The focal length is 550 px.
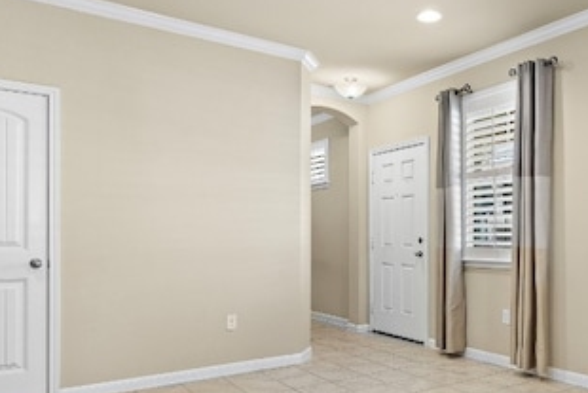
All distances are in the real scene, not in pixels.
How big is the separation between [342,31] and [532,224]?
2.13m

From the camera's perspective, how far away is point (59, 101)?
4.09 metres

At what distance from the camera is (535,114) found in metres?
4.02

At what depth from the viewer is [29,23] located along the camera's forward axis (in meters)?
4.06

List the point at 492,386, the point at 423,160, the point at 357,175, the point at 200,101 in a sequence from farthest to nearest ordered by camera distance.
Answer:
the point at 357,175 > the point at 423,160 > the point at 200,101 > the point at 492,386

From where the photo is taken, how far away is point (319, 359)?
15.9ft

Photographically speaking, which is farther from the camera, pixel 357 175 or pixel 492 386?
pixel 357 175

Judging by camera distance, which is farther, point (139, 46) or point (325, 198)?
point (325, 198)

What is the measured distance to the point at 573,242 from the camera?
3.77 m

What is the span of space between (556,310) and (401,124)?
8.65 feet

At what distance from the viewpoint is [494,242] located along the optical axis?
4561 millimetres

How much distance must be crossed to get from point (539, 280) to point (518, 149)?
1.06 meters

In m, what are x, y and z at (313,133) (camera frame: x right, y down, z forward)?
(0.32, -0.80, 7.39)

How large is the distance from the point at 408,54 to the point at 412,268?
210 centimetres

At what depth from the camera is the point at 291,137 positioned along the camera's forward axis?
4.87 meters

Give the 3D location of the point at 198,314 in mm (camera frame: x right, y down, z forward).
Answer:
(-705, 926, 4409)

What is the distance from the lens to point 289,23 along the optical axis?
4.34m

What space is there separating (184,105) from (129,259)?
1.22 m

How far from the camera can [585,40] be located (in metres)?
3.78

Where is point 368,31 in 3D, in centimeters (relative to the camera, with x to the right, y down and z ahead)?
(62, -129, 440)

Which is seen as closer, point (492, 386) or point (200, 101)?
point (492, 386)

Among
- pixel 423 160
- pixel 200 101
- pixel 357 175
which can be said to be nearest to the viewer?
pixel 200 101

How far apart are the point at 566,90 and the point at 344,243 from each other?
3.38 metres
